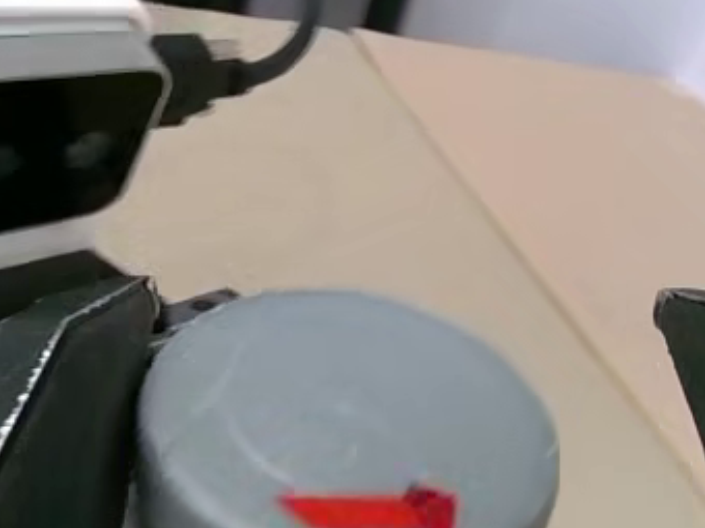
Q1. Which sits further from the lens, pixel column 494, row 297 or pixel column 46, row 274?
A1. Pixel column 494, row 297

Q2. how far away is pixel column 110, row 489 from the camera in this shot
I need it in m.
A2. Roughly 0.081 meters

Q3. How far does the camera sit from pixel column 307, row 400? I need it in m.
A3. Roughly 0.085 meters

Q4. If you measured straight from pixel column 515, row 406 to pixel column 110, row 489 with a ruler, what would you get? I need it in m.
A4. Roughly 0.044 meters

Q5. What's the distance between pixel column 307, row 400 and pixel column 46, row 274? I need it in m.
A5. Roughly 0.099 meters

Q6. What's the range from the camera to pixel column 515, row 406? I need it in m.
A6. Roughly 0.093 meters

